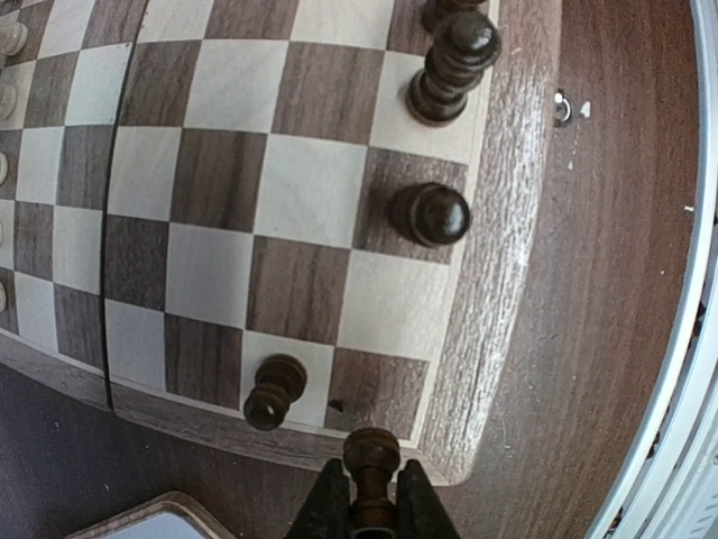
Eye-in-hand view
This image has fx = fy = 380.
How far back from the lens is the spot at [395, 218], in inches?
4.1 in
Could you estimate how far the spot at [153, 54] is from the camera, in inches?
3.9 in
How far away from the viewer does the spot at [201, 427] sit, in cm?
12.3 cm
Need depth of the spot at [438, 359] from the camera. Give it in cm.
11.6 cm
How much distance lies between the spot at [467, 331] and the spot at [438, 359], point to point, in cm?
1.3 cm
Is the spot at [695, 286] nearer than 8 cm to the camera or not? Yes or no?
no
